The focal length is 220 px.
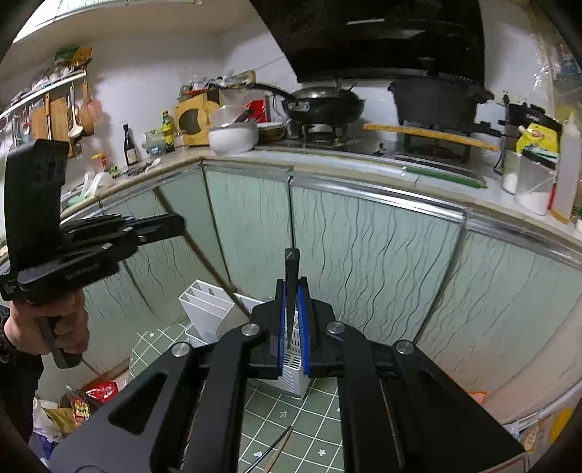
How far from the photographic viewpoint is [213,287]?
37.5 cm

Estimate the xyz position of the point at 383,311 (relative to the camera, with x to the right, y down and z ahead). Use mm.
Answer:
(272, 227, 573)

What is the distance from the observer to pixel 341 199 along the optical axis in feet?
1.708

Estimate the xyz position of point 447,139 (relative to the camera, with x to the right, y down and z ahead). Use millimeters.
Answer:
(400, -236, 423)

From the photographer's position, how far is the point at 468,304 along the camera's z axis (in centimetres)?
37.3

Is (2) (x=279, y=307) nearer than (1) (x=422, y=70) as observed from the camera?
Yes

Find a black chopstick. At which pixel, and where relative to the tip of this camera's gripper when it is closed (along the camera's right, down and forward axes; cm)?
[291, 283], offset (0.0, -0.9, -1.3)

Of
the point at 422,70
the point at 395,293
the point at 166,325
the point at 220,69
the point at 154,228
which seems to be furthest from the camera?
the point at 220,69

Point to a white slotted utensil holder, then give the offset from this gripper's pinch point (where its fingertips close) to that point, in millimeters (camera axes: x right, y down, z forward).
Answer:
(291,368), offset (2, 144, 130)

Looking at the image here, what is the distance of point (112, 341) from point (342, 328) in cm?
106.6

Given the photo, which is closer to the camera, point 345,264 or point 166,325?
point 345,264

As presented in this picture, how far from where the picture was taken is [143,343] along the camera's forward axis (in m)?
0.439

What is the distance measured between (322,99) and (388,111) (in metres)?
0.405

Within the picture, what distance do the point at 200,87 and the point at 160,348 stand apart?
1.147 meters

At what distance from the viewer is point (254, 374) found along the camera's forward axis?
6.7 cm

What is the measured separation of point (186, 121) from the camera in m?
1.060

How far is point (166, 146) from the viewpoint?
3.624 feet

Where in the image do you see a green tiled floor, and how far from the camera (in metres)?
(309, 418), 0.304 metres

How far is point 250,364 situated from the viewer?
0.067 m

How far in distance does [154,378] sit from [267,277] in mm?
846
